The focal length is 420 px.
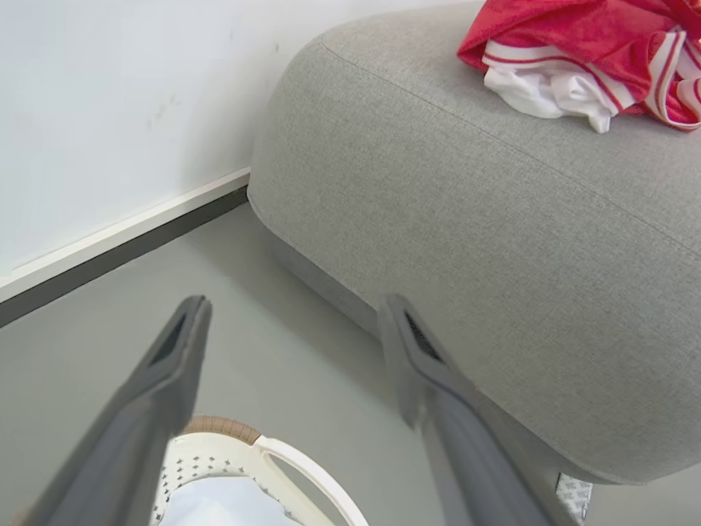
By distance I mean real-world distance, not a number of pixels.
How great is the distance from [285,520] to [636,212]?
369 millimetres

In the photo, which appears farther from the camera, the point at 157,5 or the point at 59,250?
the point at 59,250

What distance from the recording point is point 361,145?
41.5cm

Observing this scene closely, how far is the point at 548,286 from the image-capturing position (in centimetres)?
37.6

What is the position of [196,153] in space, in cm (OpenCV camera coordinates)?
(-21.3, -15.3, 55.6)

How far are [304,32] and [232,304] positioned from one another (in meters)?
0.409

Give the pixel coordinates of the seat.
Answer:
[504,230]

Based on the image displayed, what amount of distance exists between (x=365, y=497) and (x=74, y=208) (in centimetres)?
45.7

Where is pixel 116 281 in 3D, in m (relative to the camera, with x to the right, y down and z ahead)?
(-0.317, 0.024, 0.525)

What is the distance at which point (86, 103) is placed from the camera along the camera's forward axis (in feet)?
1.243

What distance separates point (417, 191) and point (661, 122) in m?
0.228

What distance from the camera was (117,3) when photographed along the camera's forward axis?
0.353 meters

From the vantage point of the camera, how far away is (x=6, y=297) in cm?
40.2

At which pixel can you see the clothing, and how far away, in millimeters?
(581, 25), 340 millimeters

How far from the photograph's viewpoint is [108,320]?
48.0 centimetres

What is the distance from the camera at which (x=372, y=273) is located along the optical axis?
0.470 metres

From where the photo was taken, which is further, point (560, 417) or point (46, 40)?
point (560, 417)

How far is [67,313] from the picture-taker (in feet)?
1.530

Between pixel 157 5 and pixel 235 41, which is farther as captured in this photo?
pixel 235 41
